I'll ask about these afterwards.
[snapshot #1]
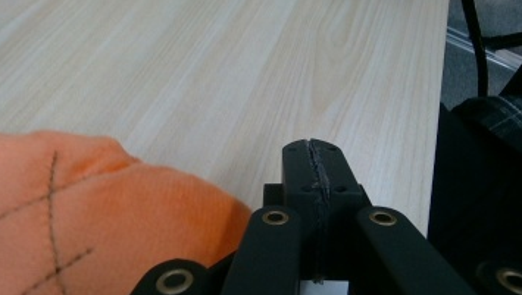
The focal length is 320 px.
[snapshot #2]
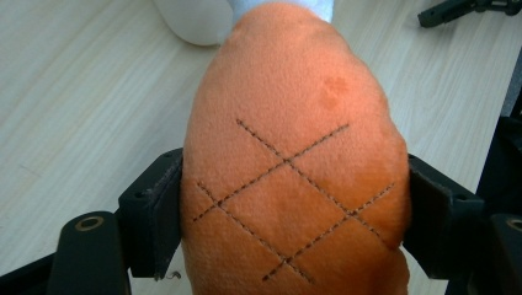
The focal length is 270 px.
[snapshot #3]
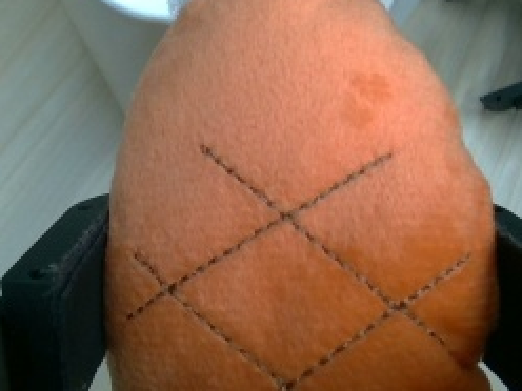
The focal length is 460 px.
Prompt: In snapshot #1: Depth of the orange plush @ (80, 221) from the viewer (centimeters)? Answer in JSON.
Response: {"value_cm": 12.1}

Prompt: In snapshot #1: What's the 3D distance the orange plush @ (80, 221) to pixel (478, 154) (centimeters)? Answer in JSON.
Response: {"value_cm": 29.3}

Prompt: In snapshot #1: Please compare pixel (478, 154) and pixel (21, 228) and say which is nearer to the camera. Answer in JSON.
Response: {"value": "pixel (21, 228)"}

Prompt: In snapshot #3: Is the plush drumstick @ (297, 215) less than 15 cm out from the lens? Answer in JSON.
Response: {"value": true}

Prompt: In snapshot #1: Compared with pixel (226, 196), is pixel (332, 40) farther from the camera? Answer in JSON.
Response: {"value": true}

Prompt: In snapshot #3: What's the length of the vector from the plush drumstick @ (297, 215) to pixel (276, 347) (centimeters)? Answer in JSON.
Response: {"value_cm": 2.0}

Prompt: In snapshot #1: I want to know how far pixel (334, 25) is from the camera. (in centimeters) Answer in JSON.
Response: {"value_cm": 20.4}

